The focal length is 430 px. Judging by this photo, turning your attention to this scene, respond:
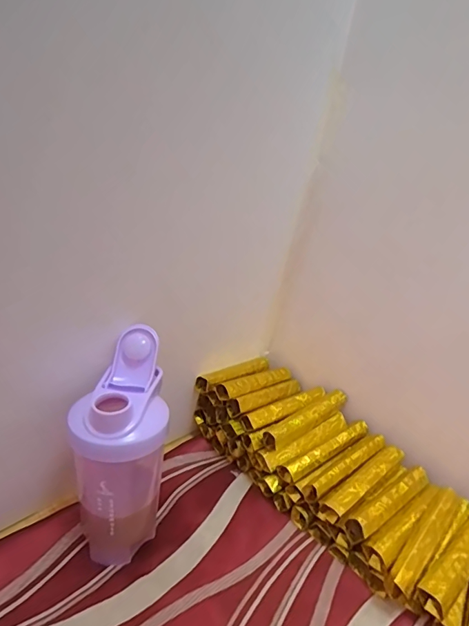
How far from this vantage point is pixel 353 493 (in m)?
0.45

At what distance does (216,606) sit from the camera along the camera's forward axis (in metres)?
0.38

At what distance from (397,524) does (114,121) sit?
0.44 m

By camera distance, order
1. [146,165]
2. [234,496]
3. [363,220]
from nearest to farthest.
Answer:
[146,165], [234,496], [363,220]

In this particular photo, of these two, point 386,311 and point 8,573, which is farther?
point 386,311

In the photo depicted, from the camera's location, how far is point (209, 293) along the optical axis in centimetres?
57.6

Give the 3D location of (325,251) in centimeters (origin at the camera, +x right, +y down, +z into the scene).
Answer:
(12.7, -8.6, 59.4)

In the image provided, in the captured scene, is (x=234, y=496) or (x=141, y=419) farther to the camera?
(x=234, y=496)

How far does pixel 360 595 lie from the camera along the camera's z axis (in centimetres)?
40.3

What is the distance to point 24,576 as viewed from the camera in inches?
14.99

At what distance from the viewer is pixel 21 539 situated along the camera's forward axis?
1.342ft

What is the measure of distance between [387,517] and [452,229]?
393 millimetres

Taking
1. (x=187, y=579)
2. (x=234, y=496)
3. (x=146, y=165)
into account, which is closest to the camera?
(x=146, y=165)

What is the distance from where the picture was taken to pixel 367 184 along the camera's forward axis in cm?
57.3

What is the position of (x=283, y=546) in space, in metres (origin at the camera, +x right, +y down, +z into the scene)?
(0.051, 0.243, 0.442)

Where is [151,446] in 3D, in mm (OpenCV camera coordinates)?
(-71, 113, 362)

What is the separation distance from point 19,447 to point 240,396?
9.96 inches

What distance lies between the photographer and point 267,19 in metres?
0.39

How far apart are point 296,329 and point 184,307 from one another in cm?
17.7

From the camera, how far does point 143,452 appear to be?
0.36m

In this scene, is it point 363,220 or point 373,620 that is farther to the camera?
point 363,220

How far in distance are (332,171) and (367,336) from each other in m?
0.24

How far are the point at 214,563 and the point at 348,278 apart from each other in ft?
1.31
